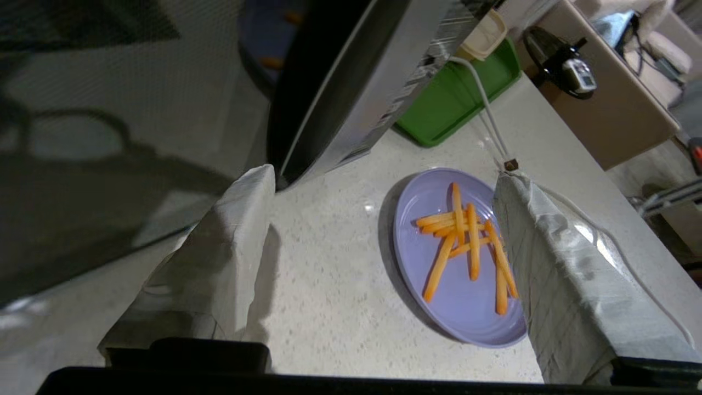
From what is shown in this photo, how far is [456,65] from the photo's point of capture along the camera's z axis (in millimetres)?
555

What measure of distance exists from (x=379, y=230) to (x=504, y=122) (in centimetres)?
32.1

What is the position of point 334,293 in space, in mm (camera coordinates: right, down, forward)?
(-15, 82, 304)

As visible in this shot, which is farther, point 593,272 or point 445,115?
point 445,115

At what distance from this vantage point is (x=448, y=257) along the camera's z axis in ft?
1.224

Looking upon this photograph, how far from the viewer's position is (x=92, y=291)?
0.235m

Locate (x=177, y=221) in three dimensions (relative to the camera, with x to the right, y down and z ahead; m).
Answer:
(-0.128, 0.017, 0.261)

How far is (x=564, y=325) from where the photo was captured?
0.083m

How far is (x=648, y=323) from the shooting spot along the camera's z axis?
0.241 ft

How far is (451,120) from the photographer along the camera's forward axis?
494 mm

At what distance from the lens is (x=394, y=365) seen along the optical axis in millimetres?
298

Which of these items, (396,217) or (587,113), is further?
(587,113)

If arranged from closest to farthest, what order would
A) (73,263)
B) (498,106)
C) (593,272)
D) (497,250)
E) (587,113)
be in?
1. (593,272)
2. (73,263)
3. (497,250)
4. (498,106)
5. (587,113)

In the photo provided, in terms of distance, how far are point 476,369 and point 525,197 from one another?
29.8 centimetres

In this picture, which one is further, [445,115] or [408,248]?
[445,115]

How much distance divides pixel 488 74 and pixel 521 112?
0.083m

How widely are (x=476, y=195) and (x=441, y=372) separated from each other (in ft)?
0.674

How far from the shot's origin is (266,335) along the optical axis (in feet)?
0.874

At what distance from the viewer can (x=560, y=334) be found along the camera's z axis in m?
0.085

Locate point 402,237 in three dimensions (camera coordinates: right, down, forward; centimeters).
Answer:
(5.1, 4.0, 36.2)

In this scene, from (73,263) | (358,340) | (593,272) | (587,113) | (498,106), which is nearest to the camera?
(593,272)

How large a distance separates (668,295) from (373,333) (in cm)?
54.8

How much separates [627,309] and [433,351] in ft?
0.907
